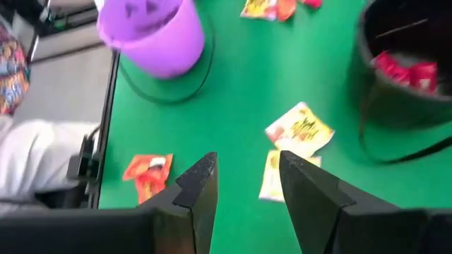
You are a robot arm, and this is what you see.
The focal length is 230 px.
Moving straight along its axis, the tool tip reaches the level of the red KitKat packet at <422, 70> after 25.4 centimeters.
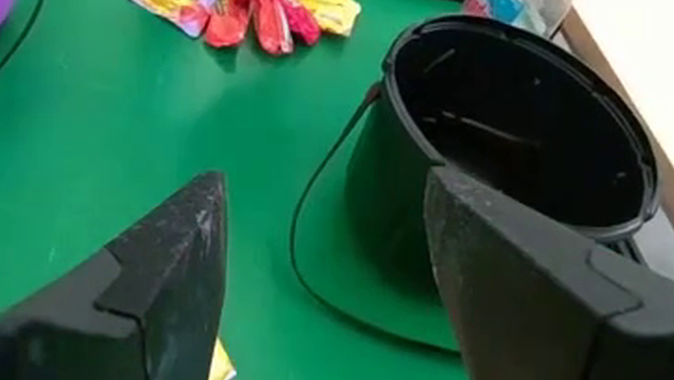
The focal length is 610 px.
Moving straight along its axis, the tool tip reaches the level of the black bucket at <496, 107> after 33.5 centimeters.
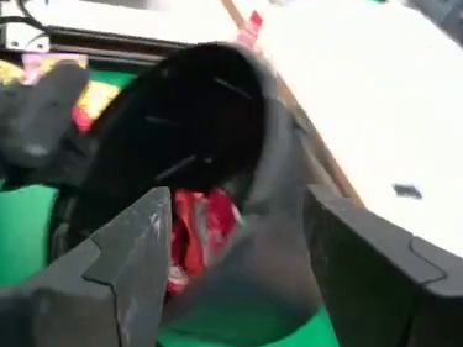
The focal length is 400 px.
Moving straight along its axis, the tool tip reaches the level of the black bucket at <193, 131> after 20.3 centimeters.
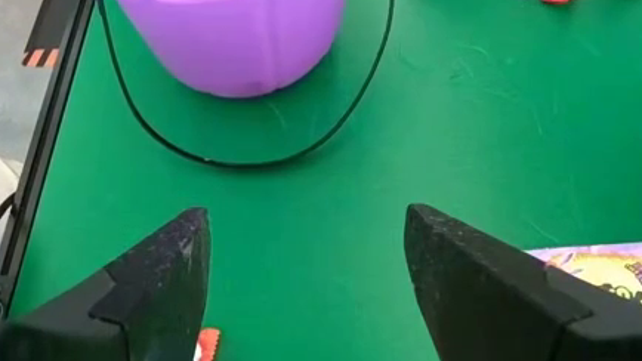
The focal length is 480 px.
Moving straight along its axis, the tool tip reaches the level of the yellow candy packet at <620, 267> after 14.1 centimeters.
